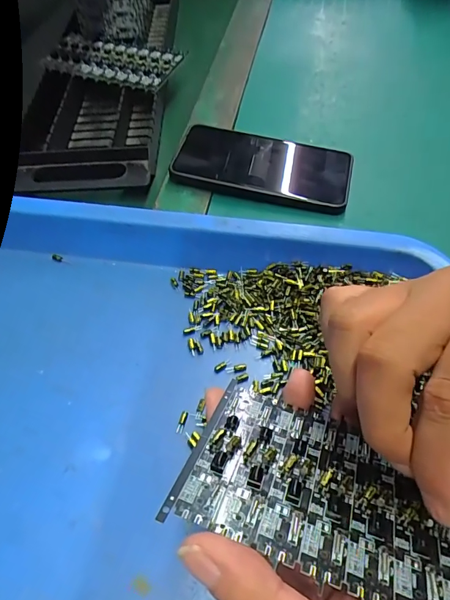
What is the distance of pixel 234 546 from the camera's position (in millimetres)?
134

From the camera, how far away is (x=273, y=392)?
0.844 ft

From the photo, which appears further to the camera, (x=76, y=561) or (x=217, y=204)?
(x=217, y=204)

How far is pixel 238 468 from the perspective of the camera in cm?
16.8

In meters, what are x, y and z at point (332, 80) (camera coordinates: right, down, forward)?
(0.125, -0.255, 0.467)

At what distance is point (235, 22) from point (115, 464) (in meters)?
0.557

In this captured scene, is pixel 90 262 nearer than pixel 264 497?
No

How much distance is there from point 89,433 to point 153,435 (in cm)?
3.9

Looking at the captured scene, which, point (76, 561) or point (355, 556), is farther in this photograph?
point (76, 561)

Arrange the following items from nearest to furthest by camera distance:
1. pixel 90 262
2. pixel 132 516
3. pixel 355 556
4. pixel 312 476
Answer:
1. pixel 355 556
2. pixel 312 476
3. pixel 132 516
4. pixel 90 262

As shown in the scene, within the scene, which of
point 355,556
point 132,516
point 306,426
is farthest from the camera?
point 132,516

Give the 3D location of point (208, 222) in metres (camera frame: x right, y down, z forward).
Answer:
(-0.012, -0.057, 0.298)

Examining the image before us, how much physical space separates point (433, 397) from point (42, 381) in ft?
0.758

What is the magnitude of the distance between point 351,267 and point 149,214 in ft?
0.510

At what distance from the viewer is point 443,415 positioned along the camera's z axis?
0.137 meters

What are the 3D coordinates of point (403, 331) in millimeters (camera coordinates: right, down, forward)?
(65, 11, 146)

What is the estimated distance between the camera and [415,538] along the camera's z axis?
150 mm

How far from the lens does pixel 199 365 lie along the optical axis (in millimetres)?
269

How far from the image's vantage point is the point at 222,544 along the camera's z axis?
0.134m

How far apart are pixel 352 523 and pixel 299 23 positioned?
58.1 cm

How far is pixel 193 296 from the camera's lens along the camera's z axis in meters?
0.302

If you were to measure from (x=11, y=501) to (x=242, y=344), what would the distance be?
0.165 m

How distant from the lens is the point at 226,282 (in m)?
0.309
